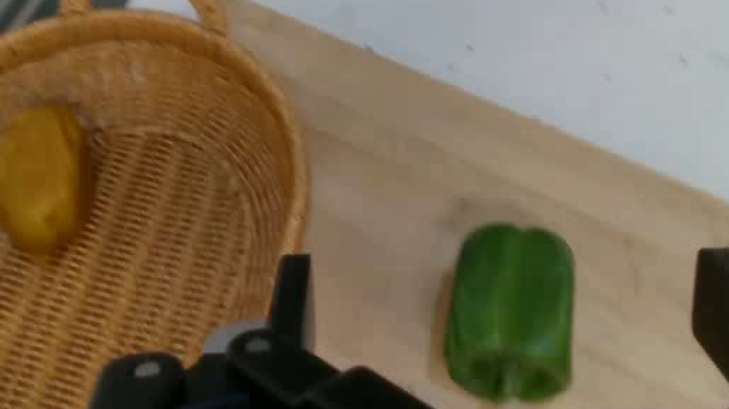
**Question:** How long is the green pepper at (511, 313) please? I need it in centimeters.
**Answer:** around 9.0 centimetres

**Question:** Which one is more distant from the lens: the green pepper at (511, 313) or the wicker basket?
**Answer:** the wicker basket

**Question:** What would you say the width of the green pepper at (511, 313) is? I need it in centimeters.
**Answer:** around 5.9 centimetres

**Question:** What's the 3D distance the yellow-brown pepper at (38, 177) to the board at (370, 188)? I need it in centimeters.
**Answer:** around 19.5 centimetres

